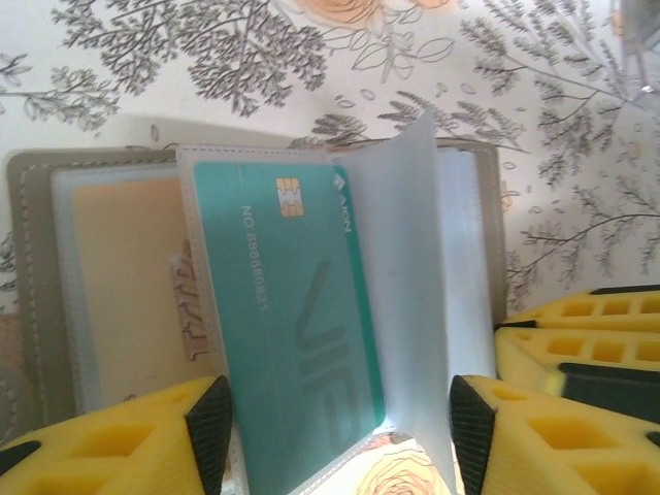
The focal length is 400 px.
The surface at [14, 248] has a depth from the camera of 105 millimetres.
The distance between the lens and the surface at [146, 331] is 114 millimetres.
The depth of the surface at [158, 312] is 116 millimetres.
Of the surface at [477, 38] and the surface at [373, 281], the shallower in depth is the surface at [373, 281].
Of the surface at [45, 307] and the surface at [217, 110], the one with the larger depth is the surface at [217, 110].
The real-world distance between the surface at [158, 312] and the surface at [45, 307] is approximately 28 millimetres.
